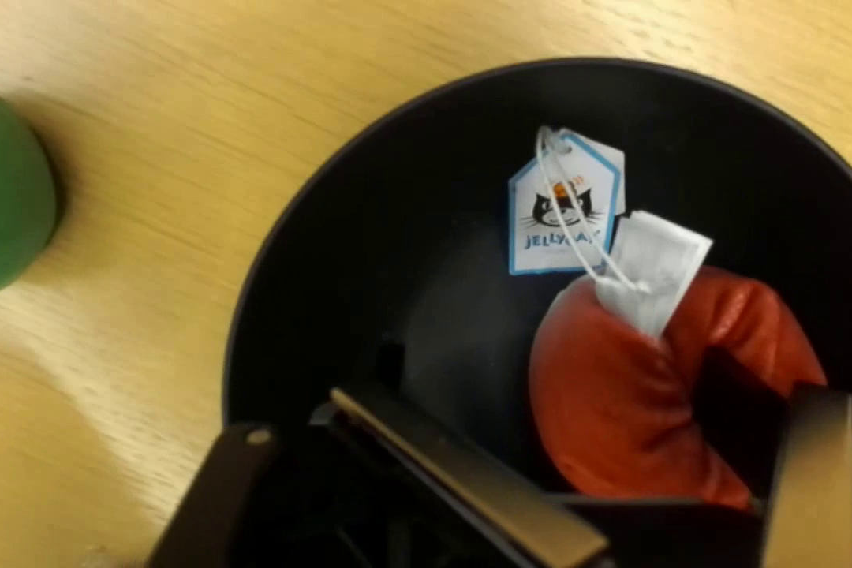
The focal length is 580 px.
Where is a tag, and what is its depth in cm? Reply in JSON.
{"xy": [542, 253], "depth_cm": 18.3}
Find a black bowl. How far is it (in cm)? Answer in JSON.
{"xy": [380, 269], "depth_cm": 18.5}
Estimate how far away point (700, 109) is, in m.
0.136
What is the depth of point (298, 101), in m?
0.196
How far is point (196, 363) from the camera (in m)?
0.214
